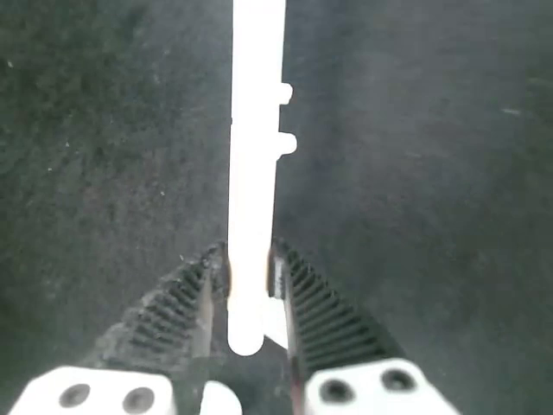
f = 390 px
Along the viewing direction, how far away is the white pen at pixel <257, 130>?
The white pen at pixel <257, 130> sits about 11.2 centimeters away.
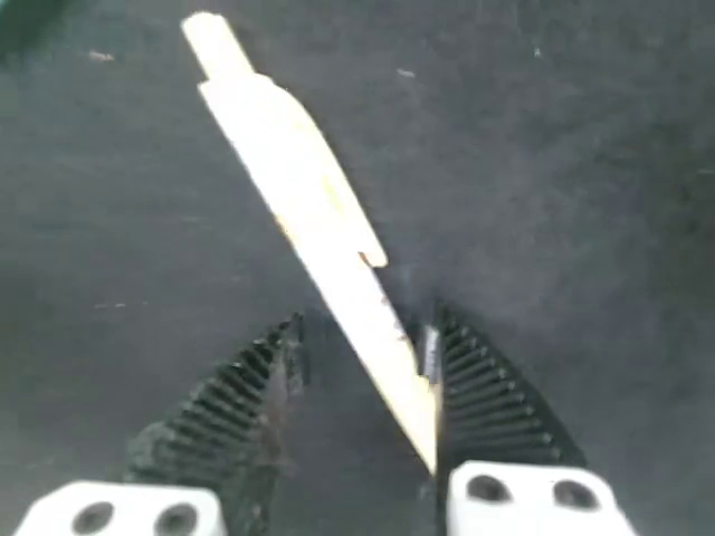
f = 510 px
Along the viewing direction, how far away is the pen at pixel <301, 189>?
The pen at pixel <301, 189> sits about 11.4 centimeters away.
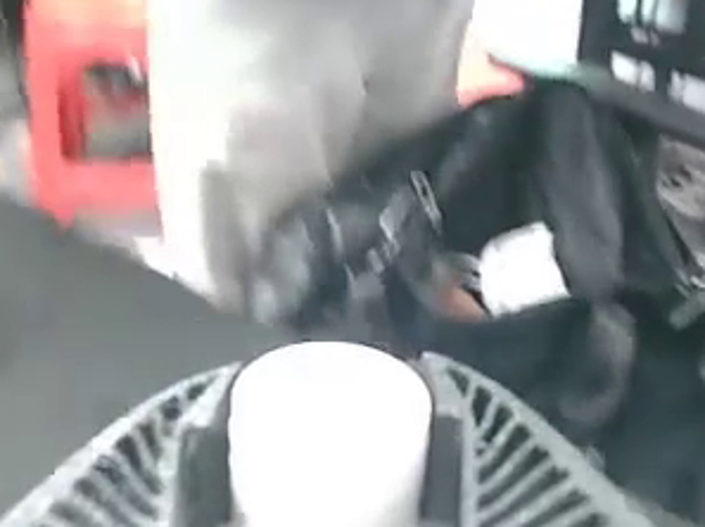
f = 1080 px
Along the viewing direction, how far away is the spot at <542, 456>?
The spot at <542, 456> sits about 11.0 centimeters away.
